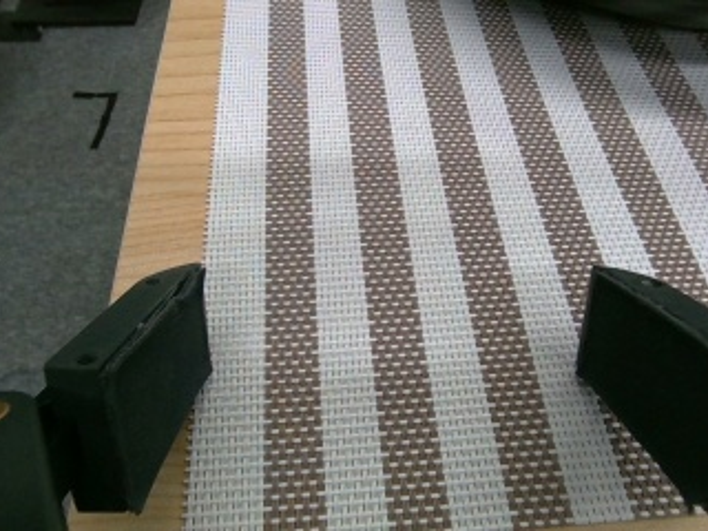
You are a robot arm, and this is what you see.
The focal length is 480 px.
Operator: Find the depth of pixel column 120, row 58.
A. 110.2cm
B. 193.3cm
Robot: A
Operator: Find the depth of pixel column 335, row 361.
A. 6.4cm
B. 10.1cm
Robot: B
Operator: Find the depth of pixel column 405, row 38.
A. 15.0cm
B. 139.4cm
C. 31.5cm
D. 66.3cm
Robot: A
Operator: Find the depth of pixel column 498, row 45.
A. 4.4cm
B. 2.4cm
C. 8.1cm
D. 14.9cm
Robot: D
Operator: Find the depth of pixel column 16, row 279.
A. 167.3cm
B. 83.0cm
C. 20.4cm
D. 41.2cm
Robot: B
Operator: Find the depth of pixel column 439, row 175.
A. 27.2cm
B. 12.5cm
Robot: B
